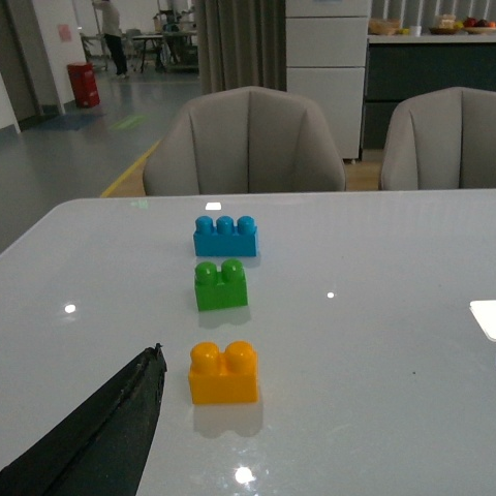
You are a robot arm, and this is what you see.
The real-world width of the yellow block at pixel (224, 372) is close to 6.4 centimetres.
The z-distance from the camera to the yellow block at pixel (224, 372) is 37.8 centimetres.
